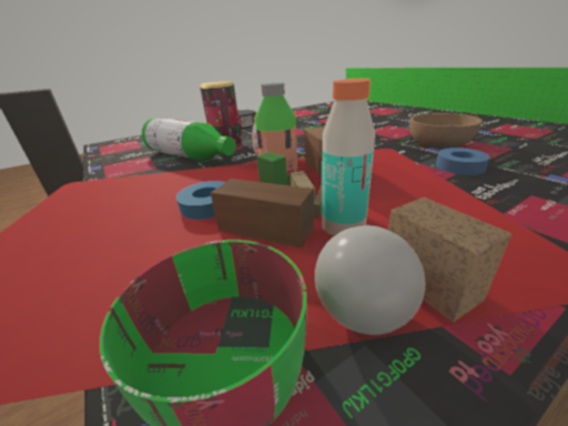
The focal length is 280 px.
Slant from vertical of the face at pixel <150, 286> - 1 deg
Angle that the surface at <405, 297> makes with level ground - 70 deg
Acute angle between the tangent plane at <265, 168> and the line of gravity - 0 deg
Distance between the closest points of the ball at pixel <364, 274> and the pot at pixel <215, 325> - 1.3 cm
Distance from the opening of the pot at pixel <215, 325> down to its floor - 4.8 cm
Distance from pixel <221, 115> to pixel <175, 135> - 9.6 cm
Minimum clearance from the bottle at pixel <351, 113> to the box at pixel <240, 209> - 0.9 cm
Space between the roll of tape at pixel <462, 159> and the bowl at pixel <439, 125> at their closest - 3.8 cm
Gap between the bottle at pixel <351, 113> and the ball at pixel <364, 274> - 6.0 cm
